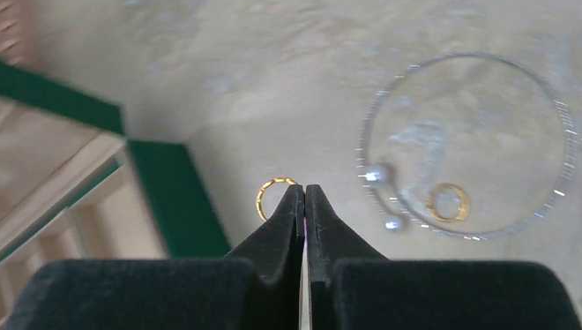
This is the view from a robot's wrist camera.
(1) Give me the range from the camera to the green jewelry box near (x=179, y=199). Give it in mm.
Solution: 271 millimeters
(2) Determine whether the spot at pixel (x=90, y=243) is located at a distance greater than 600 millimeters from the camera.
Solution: No
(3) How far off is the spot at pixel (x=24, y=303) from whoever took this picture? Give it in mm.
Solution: 33 millimeters
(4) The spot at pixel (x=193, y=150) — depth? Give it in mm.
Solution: 307 millimeters
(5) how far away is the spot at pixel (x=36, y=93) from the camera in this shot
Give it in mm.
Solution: 222 millimeters
